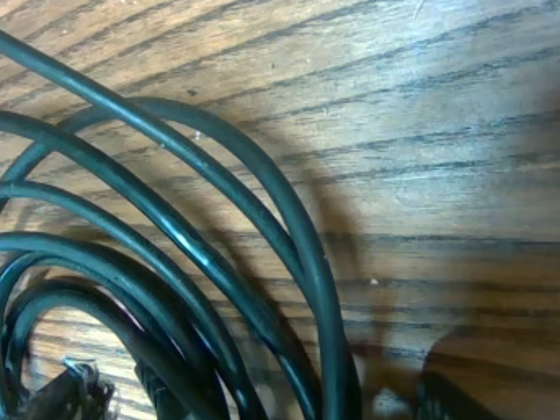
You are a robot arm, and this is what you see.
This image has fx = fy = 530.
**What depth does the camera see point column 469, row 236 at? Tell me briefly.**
It's roughly 90 millimeters from the lens.

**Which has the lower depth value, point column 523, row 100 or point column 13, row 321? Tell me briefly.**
Point column 523, row 100 is in front.

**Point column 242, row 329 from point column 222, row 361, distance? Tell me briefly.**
Estimated: 9 millimeters.

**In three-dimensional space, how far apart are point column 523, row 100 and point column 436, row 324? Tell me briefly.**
That's roughly 41 millimeters.

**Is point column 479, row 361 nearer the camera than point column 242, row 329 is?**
Yes

